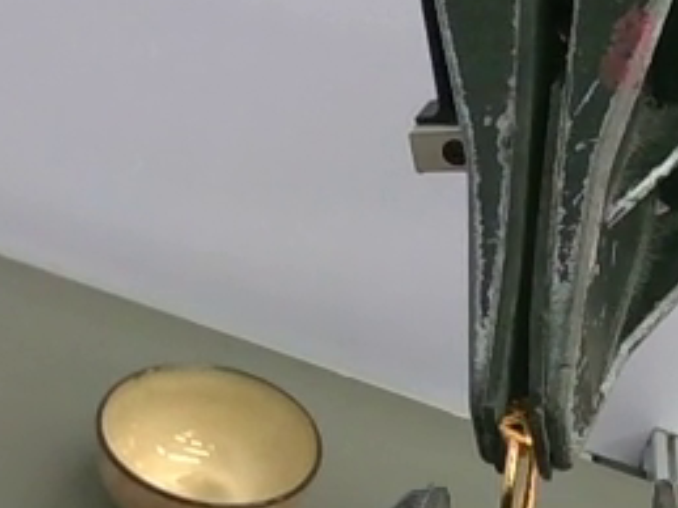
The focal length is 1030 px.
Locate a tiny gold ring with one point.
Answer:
(514, 485)

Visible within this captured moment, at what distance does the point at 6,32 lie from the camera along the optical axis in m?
0.852

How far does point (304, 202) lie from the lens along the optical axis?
2.778ft

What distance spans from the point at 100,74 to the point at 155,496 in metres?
0.388

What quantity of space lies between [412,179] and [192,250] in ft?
0.651

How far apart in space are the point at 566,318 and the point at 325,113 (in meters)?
0.684

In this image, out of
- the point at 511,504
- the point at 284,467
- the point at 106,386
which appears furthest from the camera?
the point at 106,386

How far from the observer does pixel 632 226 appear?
171mm

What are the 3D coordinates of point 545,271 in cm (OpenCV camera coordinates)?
(2.9, 0.2, 14.1)

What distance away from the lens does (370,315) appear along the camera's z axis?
2.867 feet

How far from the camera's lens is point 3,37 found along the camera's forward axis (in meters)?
0.855

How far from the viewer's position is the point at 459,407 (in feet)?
2.912

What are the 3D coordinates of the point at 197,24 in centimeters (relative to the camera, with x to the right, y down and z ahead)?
(-9.9, -16.6, 81.0)

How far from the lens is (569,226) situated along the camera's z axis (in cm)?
14.1

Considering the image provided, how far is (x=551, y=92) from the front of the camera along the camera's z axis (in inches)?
5.96

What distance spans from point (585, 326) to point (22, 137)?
2.632 feet

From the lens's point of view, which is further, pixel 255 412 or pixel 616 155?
pixel 255 412
